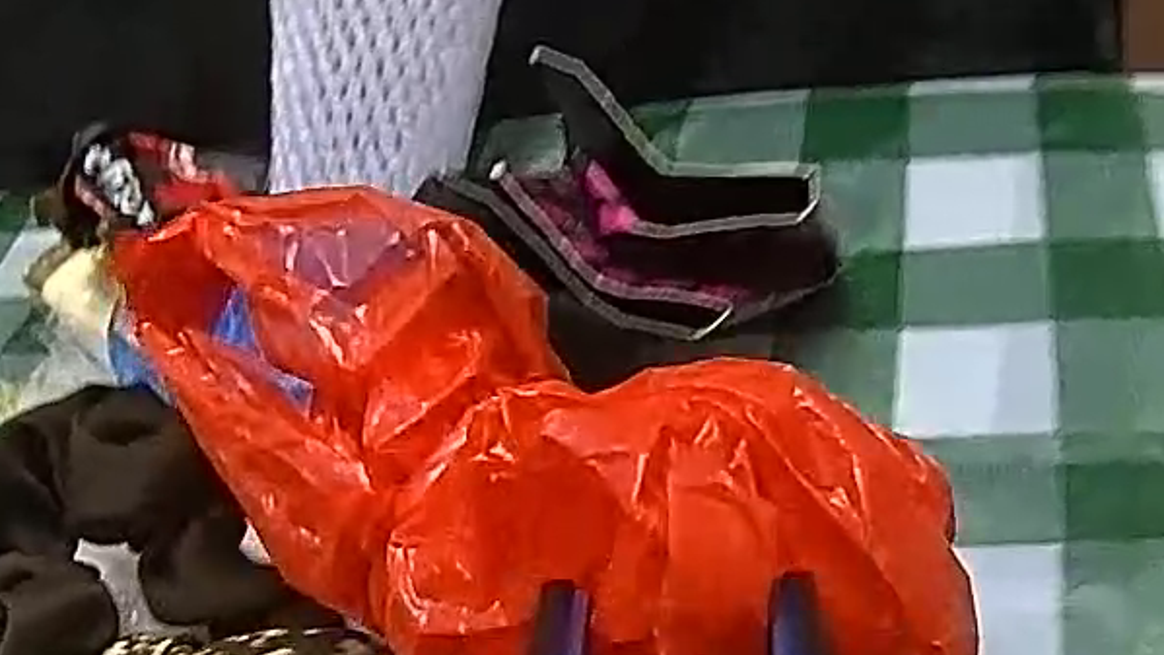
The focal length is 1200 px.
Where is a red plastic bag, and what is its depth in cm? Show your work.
Location: (399, 428)
Edges: (382, 638), (815, 385)
Apparent size = √((815 - 382)² + (638 - 385)²) = 501 px
Actual size ≈ 5.9 cm
Distance from the camera = focal length × actual size / apparent size = 1200 × 5.9 / 501 = 14.1 cm
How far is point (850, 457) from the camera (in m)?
0.135
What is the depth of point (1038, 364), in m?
0.236
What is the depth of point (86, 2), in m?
0.340
